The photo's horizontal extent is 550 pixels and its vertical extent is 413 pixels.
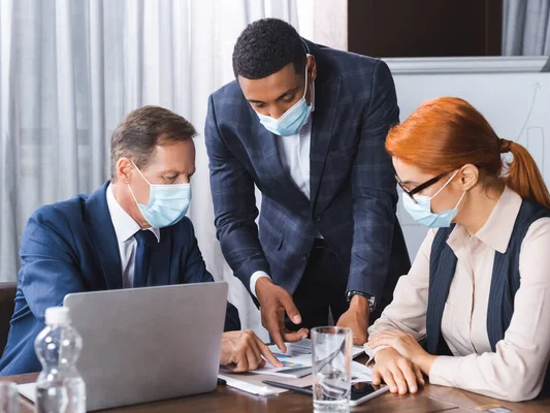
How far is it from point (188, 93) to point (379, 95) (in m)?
1.33

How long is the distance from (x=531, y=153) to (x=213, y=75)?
1.41m

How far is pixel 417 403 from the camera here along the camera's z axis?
57.9 inches

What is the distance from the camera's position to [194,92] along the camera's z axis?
3504 millimetres

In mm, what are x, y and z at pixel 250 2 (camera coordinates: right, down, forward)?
(-110, -901, 3568)

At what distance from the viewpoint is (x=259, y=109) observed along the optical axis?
7.12 ft

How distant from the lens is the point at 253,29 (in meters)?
2.10

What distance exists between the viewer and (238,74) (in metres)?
2.10

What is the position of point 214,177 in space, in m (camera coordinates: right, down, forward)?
(-0.19, -0.09, 2.49)

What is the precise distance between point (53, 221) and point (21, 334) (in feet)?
0.91

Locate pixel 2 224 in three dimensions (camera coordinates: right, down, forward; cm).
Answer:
(-103, 7, 304)

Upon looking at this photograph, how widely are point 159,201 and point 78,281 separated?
0.95ft

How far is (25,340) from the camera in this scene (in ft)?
6.14

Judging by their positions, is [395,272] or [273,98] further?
[395,272]

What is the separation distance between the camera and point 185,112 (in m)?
3.48

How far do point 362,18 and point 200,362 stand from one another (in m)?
2.40

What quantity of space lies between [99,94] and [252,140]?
3.45ft

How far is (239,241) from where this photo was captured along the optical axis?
2385 millimetres

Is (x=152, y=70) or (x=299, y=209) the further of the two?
(x=152, y=70)

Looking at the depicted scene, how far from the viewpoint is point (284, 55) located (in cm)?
205

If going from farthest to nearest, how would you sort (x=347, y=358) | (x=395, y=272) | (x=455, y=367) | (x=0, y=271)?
1. (x=0, y=271)
2. (x=395, y=272)
3. (x=455, y=367)
4. (x=347, y=358)

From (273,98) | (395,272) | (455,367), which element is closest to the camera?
(455,367)

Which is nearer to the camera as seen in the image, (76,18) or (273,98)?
(273,98)
